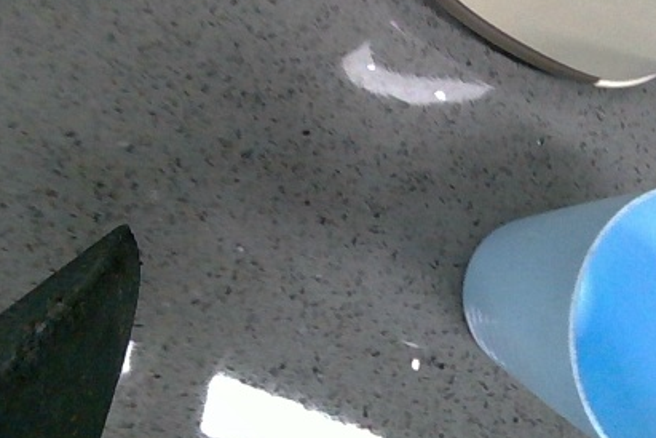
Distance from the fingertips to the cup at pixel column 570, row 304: 8.2 centimeters.
